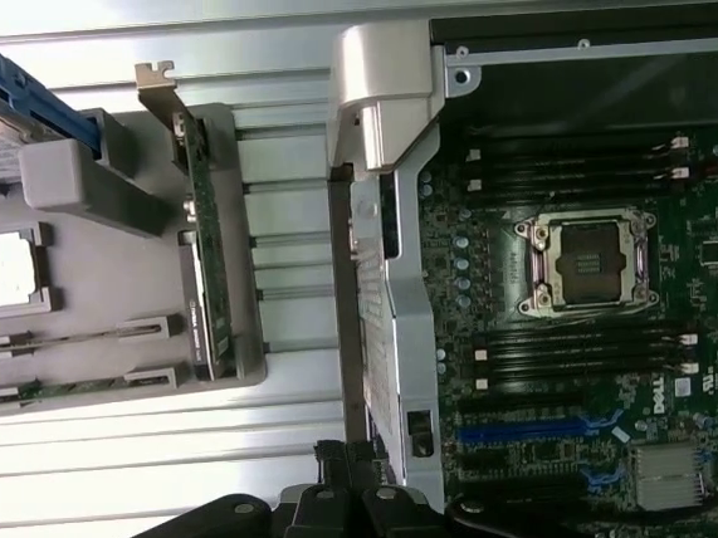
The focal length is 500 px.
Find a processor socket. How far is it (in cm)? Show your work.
Pixel: (587, 254)
Opposite edges: (530, 266), (647, 260)
Size in pixels = sqrt((647 - 530)^2 + (266 - 260)^2) = 117 px
Actual size ≈ 8.5 cm
Distance = focal length * actual size / size in pixels = 500 * 8.5 / 117 = 36.3 cm
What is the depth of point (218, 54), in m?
0.361
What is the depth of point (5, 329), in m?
0.356
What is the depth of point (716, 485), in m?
0.365
